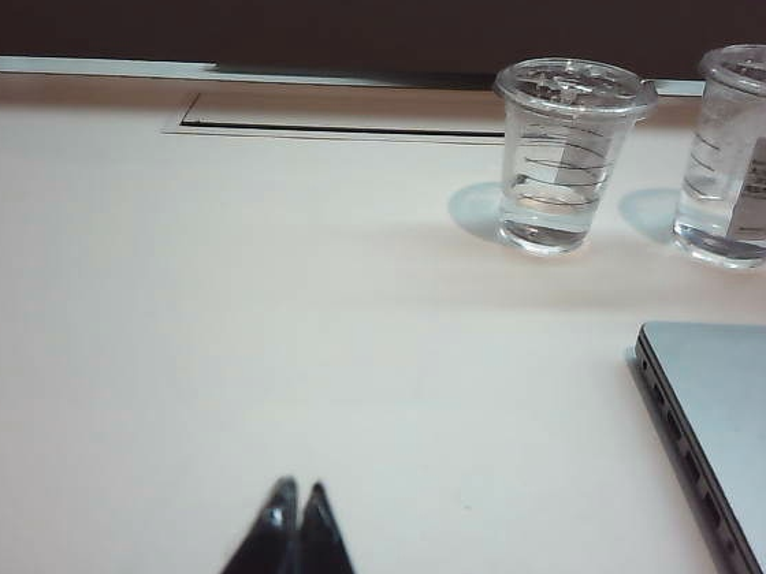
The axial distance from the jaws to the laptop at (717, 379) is 16.9cm.
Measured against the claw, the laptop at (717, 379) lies right.
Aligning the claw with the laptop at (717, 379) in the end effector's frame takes 17.6cm right and 11.5cm down.
